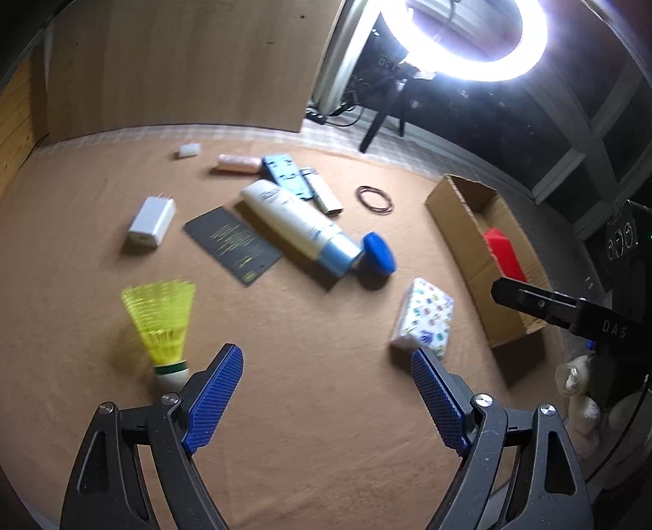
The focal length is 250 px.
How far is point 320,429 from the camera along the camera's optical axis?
17.7cm

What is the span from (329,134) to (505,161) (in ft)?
2.099

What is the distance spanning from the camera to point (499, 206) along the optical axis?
0.382 m

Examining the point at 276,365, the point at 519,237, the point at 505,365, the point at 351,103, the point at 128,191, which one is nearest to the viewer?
the point at 276,365

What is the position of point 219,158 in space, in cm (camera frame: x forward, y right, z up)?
(26.1, -13.2, 14.6)

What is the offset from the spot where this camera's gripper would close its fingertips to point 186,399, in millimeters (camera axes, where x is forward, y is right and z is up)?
(-61, -49, -7)

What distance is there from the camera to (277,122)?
0.350 meters

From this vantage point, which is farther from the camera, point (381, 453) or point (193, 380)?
point (381, 453)

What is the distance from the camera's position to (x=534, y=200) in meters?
0.725

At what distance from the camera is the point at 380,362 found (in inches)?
8.73

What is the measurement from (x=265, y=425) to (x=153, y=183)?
291 millimetres

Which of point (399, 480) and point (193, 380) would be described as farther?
point (399, 480)

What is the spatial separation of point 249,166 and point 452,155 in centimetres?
55.5

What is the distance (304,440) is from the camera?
169 millimetres

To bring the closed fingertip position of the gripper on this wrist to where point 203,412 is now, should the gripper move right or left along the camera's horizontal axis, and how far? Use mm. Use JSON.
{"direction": "left", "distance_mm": 43}

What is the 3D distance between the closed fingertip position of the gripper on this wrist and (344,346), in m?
0.094

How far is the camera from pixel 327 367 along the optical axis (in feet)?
0.673

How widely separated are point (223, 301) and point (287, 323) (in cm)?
5.9

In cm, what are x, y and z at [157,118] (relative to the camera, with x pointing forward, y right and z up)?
(28.4, -28.7, 26.9)

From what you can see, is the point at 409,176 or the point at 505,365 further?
the point at 409,176

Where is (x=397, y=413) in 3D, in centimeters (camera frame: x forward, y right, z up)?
(20.1, 6.4, -12.3)

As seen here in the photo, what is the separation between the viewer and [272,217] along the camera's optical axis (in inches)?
9.47

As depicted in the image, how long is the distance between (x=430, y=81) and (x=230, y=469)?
2.395ft

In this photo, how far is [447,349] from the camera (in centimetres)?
25.1

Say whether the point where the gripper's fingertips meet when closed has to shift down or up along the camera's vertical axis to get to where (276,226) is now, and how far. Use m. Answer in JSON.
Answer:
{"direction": "up", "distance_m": 0.086}

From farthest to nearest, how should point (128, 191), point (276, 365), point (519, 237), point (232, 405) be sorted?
point (519, 237), point (128, 191), point (276, 365), point (232, 405)

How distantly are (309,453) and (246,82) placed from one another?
47.0 cm
